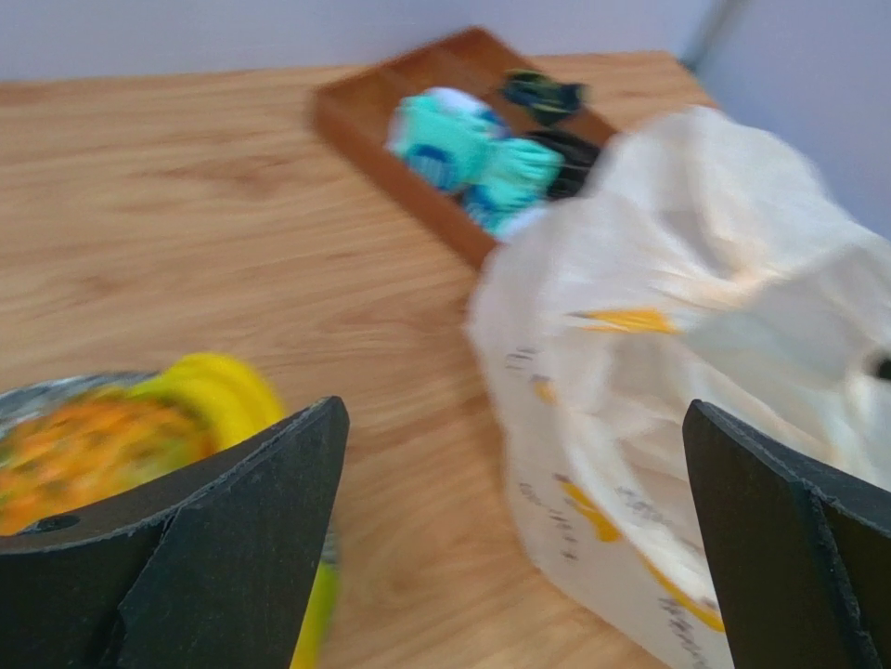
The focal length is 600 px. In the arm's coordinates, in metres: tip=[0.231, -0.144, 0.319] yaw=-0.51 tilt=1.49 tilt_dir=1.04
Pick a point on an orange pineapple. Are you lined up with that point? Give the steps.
Orange pineapple: at (83, 453)
Spot straight below the gripper: (386, 630)
Gap right in the picture ≈ -0.168 m
Gap up in the picture ≈ 0.053 m
Picture right, in the arm's axes = (cos(yaw), sin(yaw)) = (cos(-0.51), sin(-0.51)) = (0.873, -0.488)
Picture up, in the arm's axes = (-sin(yaw), cos(yaw)) = (0.488, 0.873)
Move = gap right · picture right + gap up · picture up = -0.168 · (0.873, -0.488) + 0.053 · (0.488, 0.873) = (-0.121, 0.128) m
Target = tip + move = (0.231, -0.144) + (-0.121, 0.128) = (0.110, -0.016) m
Distance to move = √((-0.121)² + 0.128²) = 0.176 m
Lined up (within 0.02 m)? 0.176 ≥ 0.02, so no
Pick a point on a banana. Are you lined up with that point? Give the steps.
Banana: at (214, 390)
Spot straight below the gripper: (386, 630)
Gap right in the picture ≈ -0.126 m
Gap up in the picture ≈ 0.112 m
Picture right, in the arm's axes = (cos(yaw), sin(yaw)) = (cos(-0.51), sin(-0.51)) = (0.873, -0.488)
Picture up, in the arm's axes = (-sin(yaw), cos(yaw)) = (0.488, 0.873)
Move = gap right · picture right + gap up · picture up = -0.126 · (0.873, -0.488) + 0.112 · (0.488, 0.873) = (-0.055, 0.159) m
Target = tip + move = (0.231, -0.144) + (-0.055, 0.159) = (0.176, 0.015) m
Distance to move = √((-0.055)² + 0.159²) = 0.168 m
Lined up (within 0.02 m)? 0.168 ≥ 0.02, so no
